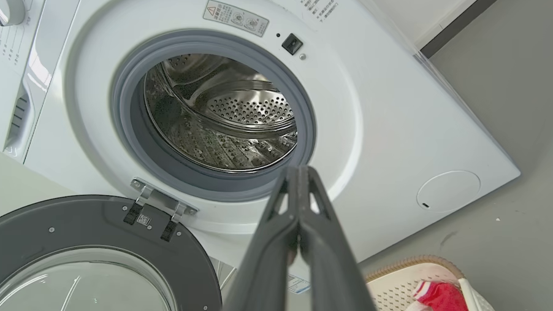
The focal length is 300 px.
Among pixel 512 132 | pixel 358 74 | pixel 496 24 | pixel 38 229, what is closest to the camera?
pixel 358 74

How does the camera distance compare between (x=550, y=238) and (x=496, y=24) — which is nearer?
(x=550, y=238)

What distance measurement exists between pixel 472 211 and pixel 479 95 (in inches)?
12.48

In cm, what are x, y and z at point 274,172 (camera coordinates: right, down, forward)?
(-0.5, 3.4, 61.0)

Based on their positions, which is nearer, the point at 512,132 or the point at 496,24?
the point at 512,132

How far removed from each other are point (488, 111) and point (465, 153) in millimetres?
279

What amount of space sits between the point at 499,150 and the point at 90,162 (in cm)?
71.9

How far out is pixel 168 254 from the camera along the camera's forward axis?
23.16 inches

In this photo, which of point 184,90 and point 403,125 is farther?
point 184,90

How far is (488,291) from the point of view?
1.592 ft

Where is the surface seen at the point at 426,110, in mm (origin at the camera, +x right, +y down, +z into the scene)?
(223, -67, 442)

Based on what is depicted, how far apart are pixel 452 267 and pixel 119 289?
52.9 cm

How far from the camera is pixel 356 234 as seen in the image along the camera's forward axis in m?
0.643

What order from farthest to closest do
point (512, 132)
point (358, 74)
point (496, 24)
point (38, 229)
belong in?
point (496, 24) → point (512, 132) → point (38, 229) → point (358, 74)

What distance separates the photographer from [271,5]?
1.257 feet

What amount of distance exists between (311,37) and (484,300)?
1.360 ft

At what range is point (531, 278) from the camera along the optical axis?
0.445 metres

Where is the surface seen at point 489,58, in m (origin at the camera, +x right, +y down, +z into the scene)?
(0.557, -0.255, 0.760)

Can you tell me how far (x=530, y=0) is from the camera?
73.7 centimetres

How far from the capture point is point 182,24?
41.5cm

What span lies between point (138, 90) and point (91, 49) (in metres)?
0.088

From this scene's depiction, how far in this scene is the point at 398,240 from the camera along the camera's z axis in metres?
0.648

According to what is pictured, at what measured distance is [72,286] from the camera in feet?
1.601
